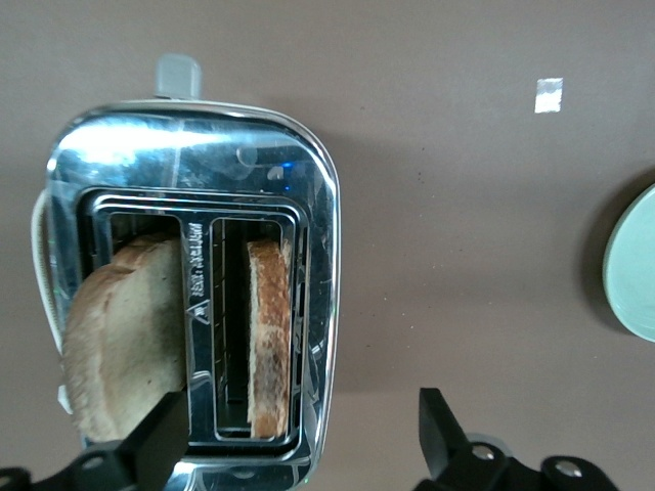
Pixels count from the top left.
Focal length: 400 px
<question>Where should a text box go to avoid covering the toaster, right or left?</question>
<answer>Right.</answer>
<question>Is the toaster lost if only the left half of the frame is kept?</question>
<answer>No.</answer>
